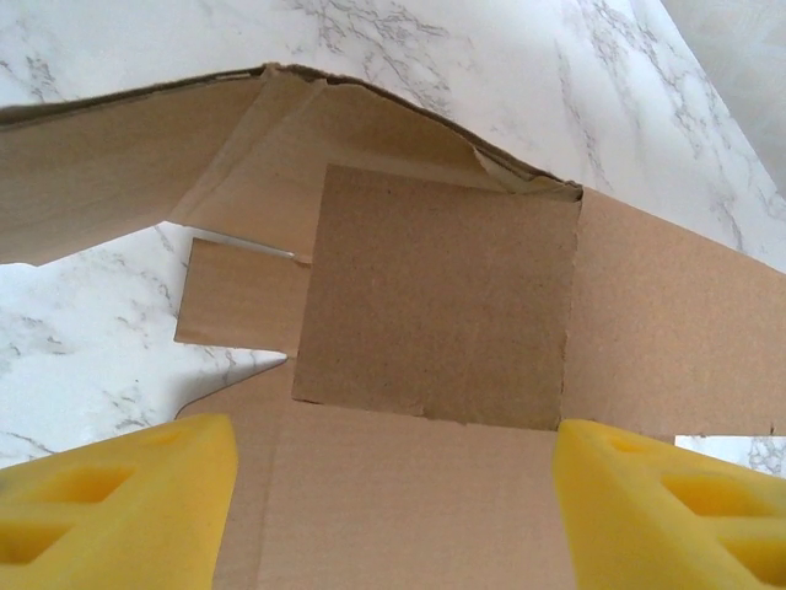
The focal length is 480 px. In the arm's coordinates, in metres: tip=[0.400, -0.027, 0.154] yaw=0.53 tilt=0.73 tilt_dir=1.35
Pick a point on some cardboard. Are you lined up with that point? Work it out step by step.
Cardboard: at (442, 295)
Where the gripper would land, going straight down: (234, 354)
Gap right in the picture ≈ 0.008 m
Gap up in the picture ≈ 0.029 m
Picture right, in the arm's axes = (cos(yaw), sin(yaw)) = (cos(0.53), sin(0.53)) = (0.863, 0.506)
Picture up, in the arm's axes = (-sin(yaw), cos(yaw)) = (-0.506, 0.863)
Move = gap right × picture right + gap up × picture up = 0.008 × (0.863, 0.506) + 0.029 × (-0.506, 0.863) = (-0.008, 0.029) m
Target = tip + move = (0.400, -0.027) + (-0.008, 0.029) = (0.392, 0.002) m
Distance to move = √((-0.008)² + 0.029²) = 0.030 m
Lined up (within 0.02 m)? 0.030 ≥ 0.02, so no
